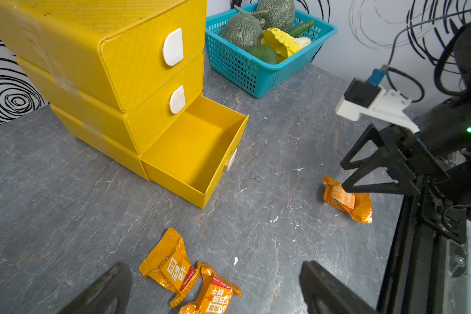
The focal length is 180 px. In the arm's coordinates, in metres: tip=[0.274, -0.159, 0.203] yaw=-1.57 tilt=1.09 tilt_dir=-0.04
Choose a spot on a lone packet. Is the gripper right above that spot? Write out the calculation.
Lone packet: pixel (348, 202)
Spot straight below the gripper: (203, 291)
Offset right in the image ≈ 0.260 m
Offset up in the image ≈ 0.128 m
Image right, in the arm's axes = (cos(yaw), sin(yaw)) = (cos(-1.57), sin(-1.57)) = (0.001, -1.000)
Image up, in the arm's axes = (-sin(yaw), cos(yaw)) = (1.000, 0.001)
Move = offset right * image right + offset up * image up = 0.260 * (0.001, -1.000) + 0.128 * (1.000, 0.001) = (0.128, -0.260) m
New position = tip + move = (0.274, -0.159) + (0.128, -0.260) = (0.402, -0.419) m
Distance to move = sqrt(0.128^2 + (-0.260)^2) = 0.290 m
Lined up (within 0.02 m)? 0.290 >= 0.02, so no
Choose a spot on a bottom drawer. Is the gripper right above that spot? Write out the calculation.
Bottom drawer: pixel (195, 152)
Spot straight below the gripper: (203, 291)
Offset right in the image ≈ -0.024 m
Offset up in the image ≈ 0.225 m
Image right, in the arm's axes = (cos(yaw), sin(yaw)) = (cos(-1.57), sin(-1.57)) = (0.001, -1.000)
Image up, in the arm's axes = (-sin(yaw), cos(yaw)) = (1.000, 0.001)
Move = offset right * image right + offset up * image up = -0.024 * (0.001, -1.000) + 0.225 * (1.000, 0.001) = (0.225, 0.024) m
New position = tip + move = (0.274, -0.159) + (0.225, 0.024) = (0.499, -0.135) m
Distance to move = sqrt(0.225^2 + 0.024^2) = 0.226 m
Lined up (within 0.02 m)? 0.226 >= 0.02, so no
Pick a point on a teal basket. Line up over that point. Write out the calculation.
Teal basket: pixel (252, 74)
Spot straight below the gripper: (203, 291)
Offset right in the image ≈ 0.104 m
Offset up in the image ≈ 0.416 m
Image right, in the arm's axes = (cos(yaw), sin(yaw)) = (cos(-1.57), sin(-1.57)) = (0.001, -1.000)
Image up, in the arm's axes = (-sin(yaw), cos(yaw)) = (1.000, 0.001)
Move = offset right * image right + offset up * image up = 0.104 * (0.001, -1.000) + 0.416 * (1.000, 0.001) = (0.416, -0.104) m
New position = tip + move = (0.274, -0.159) + (0.416, -0.104) = (0.690, -0.263) m
Distance to move = sqrt(0.416^2 + (-0.104)^2) = 0.429 m
Lined up to begin with (within 0.02 m)? 0.429 >= 0.02, so no
